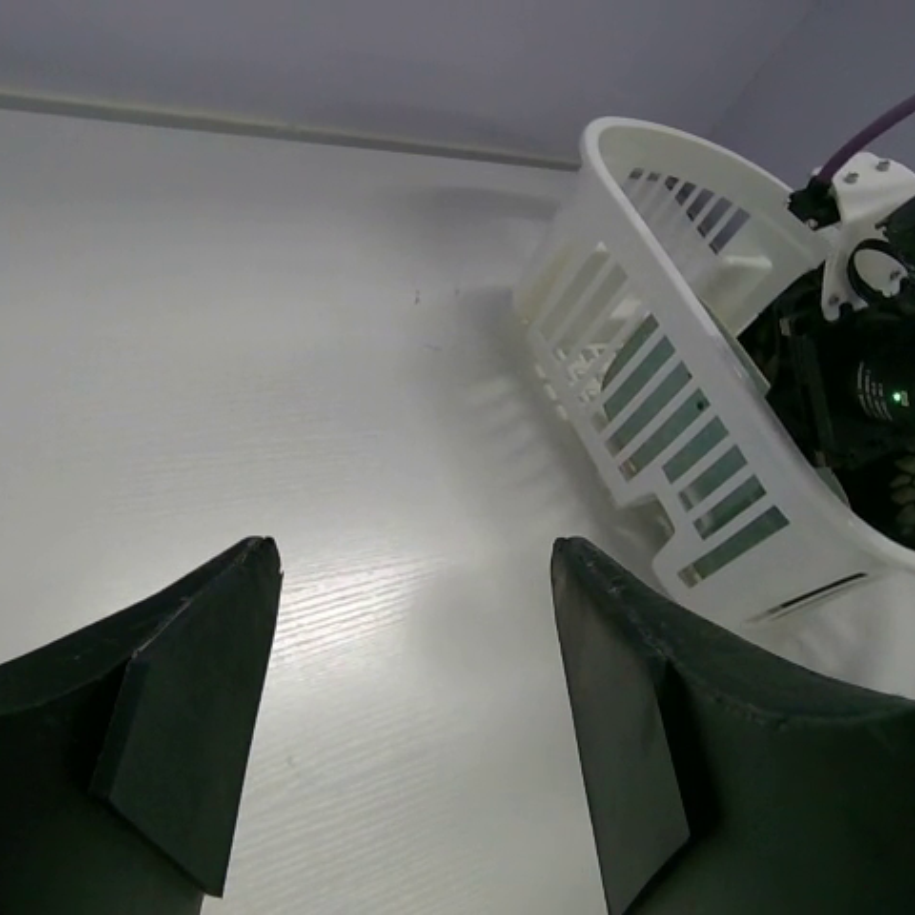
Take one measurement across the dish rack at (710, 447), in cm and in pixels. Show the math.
Physical size ≈ 30.9 cm
Edge pixels: (575, 189), (869, 576)
Size in pixels = √((869 − 575)² + (576 − 189)²) = 486 px
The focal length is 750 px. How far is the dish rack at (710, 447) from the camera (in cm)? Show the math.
Depth = focal length × physical size ÷ size in pixels = 750 × 30.9 ÷ 486 = 47.7 cm
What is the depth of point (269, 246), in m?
0.570
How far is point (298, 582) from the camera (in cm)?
42.8
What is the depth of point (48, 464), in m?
0.404
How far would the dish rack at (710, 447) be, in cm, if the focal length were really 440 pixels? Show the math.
Depth = focal length × physical size ÷ size in pixels = 440 × 30.9 ÷ 486 = 28.0 cm
